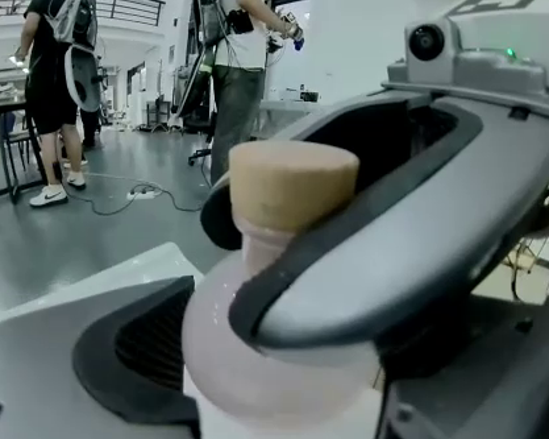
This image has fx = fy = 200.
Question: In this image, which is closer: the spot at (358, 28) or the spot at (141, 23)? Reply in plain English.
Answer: The nearer to the camera, of the spot at (358, 28) and the spot at (141, 23), is the spot at (358, 28).

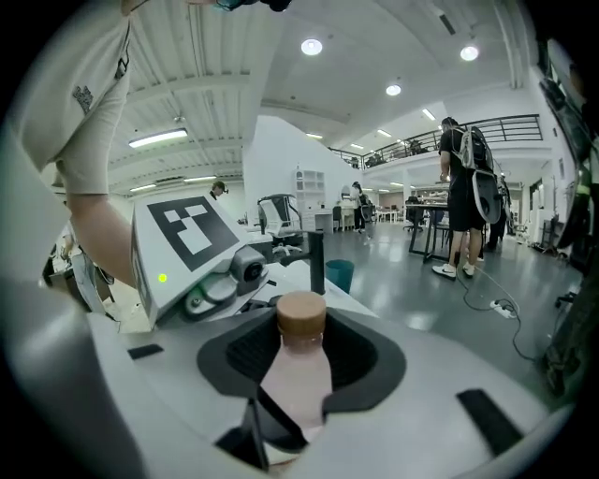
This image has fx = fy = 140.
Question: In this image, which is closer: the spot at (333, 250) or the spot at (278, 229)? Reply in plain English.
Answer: The nearer to the camera, of the spot at (333, 250) and the spot at (278, 229), is the spot at (278, 229).

